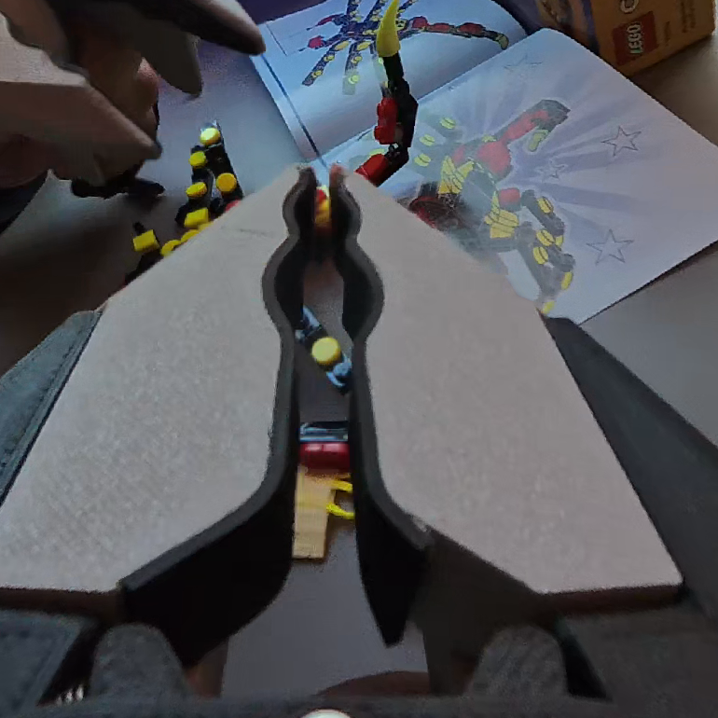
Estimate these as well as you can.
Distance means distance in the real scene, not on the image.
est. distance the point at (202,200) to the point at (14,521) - 228 mm.
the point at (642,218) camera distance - 219 mm.
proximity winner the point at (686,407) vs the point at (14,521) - The point at (14,521).
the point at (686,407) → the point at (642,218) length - 62 mm.
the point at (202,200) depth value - 283 mm.
